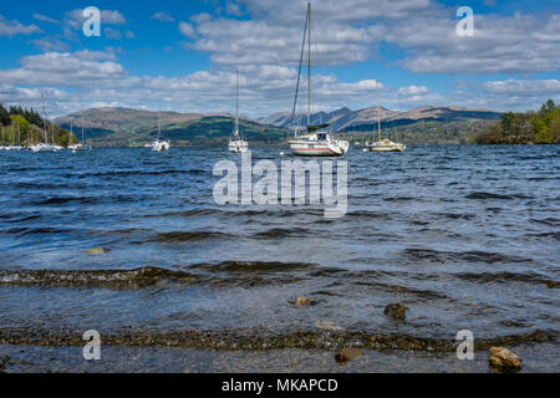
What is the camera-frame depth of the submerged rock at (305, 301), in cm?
705.3
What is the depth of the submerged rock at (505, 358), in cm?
494.5
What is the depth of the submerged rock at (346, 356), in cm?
526.6
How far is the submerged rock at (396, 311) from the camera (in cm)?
650.8
